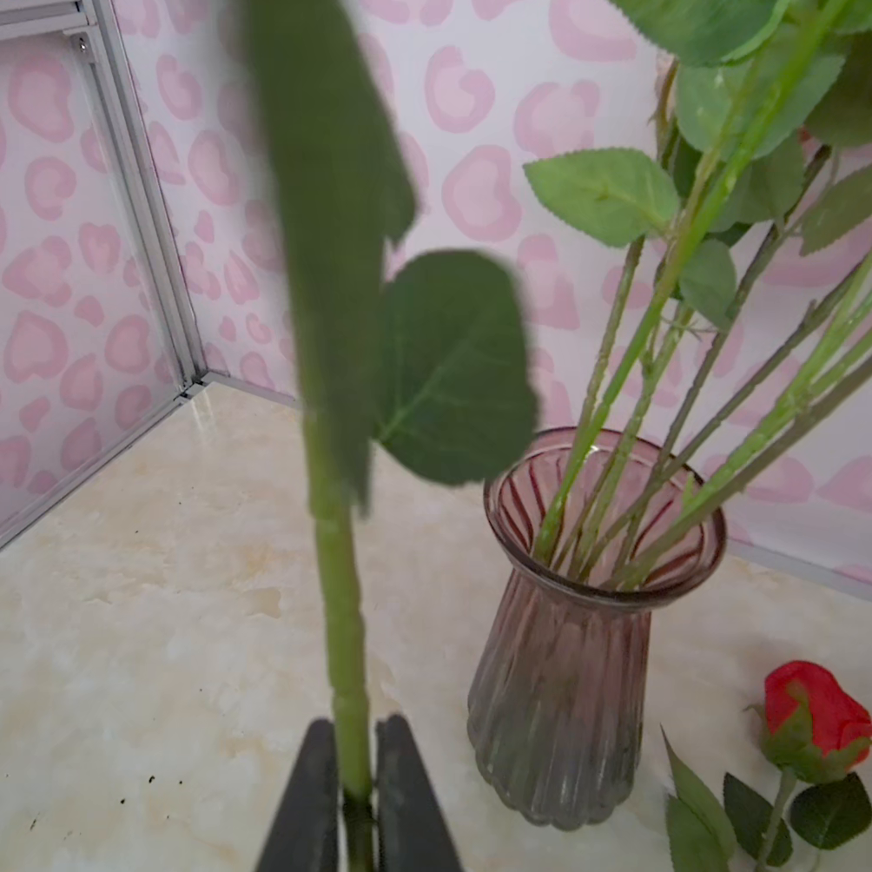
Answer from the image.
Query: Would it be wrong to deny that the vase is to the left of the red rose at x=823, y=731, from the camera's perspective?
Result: Yes.
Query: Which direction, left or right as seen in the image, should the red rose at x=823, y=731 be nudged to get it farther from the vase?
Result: Right.
